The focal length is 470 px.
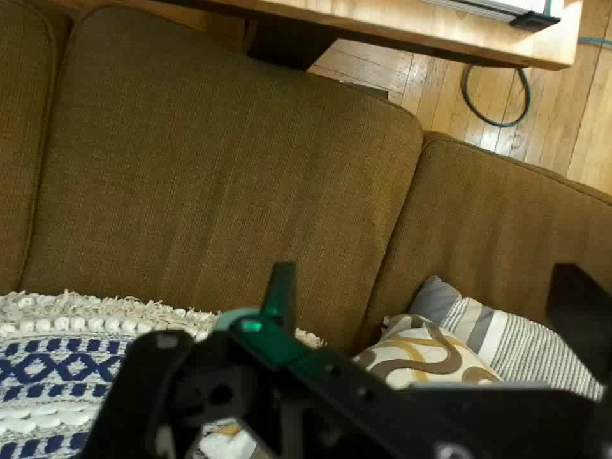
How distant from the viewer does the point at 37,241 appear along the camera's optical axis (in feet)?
2.226

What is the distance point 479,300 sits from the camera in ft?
2.731

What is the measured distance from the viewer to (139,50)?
66.9cm

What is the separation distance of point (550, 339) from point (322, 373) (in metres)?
0.776

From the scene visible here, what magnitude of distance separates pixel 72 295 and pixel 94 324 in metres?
0.089

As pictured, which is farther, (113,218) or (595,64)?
(595,64)

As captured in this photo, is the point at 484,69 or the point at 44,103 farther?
the point at 484,69

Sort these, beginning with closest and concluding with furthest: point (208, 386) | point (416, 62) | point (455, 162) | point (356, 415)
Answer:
point (356, 415) → point (208, 386) → point (455, 162) → point (416, 62)

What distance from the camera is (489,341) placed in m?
0.723

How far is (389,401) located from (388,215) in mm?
709

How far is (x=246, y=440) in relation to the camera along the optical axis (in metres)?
0.448

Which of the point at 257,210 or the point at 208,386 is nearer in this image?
the point at 208,386

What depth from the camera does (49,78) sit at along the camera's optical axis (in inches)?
25.86

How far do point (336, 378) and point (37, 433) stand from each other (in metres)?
0.507

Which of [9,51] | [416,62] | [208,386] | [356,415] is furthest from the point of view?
[416,62]

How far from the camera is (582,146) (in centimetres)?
136.4

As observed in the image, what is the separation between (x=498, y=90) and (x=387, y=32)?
0.928 meters

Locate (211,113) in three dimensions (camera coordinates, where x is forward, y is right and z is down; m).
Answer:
(0.697, -0.138, -0.170)

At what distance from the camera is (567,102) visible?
4.370ft

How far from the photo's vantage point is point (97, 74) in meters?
0.663

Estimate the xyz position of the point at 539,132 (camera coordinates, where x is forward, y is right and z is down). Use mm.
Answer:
(1325, 676, -283)

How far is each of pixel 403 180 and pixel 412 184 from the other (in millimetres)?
25

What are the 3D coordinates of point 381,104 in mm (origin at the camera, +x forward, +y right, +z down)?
(753, 123, -203)
